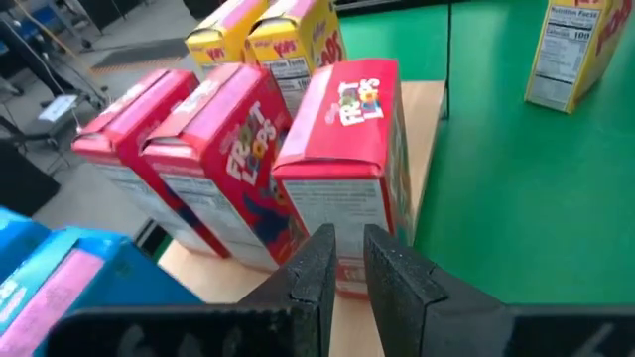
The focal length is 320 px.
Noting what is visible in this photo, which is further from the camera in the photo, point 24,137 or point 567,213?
point 24,137

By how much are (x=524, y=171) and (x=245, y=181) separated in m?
0.248

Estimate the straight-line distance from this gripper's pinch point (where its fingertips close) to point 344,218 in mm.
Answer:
21

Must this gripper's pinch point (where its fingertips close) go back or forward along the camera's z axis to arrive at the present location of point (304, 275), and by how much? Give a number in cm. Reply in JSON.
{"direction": "back", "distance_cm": 4.0}

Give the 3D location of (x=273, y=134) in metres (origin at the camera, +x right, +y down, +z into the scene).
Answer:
(-0.028, -0.028, 0.190)

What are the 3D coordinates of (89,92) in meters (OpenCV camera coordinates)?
(-2.218, -0.858, 3.060)

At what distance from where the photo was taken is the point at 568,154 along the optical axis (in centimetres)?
28.3

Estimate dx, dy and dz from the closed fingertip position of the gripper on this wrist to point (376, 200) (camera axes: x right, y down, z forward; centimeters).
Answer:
(1.0, -1.2, 0.7)

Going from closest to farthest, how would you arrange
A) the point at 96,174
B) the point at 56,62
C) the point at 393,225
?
the point at 393,225, the point at 96,174, the point at 56,62

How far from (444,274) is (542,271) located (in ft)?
0.677

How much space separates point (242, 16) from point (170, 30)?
4444 millimetres

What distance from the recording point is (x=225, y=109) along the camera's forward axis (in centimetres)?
15.7

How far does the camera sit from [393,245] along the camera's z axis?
0.087 metres

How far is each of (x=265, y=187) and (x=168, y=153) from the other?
0.184ft

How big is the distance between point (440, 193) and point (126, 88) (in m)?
3.536

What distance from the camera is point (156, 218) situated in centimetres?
22.6

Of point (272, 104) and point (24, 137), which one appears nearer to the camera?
point (272, 104)

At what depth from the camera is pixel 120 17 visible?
4.904 m

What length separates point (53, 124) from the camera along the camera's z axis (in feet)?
8.899

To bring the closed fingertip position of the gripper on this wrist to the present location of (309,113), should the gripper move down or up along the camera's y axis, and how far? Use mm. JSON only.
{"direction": "up", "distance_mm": 47}

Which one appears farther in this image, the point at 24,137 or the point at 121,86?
the point at 121,86

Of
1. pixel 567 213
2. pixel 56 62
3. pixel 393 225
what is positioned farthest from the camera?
pixel 56 62

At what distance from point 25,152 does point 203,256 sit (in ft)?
11.533

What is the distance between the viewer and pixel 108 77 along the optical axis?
341.7 centimetres

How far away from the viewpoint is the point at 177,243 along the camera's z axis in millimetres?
274

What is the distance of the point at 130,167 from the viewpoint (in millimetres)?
175

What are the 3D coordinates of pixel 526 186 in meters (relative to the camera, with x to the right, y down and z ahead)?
(0.176, 0.004, 0.272)
